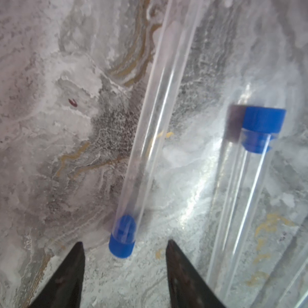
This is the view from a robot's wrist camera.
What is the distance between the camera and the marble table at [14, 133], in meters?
0.110 m
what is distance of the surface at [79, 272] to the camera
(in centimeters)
7.9 cm
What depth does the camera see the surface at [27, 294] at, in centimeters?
12.9 cm
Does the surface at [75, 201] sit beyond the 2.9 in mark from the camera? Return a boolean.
True
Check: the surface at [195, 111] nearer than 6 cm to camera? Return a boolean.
False
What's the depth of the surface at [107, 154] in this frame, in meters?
0.132 m
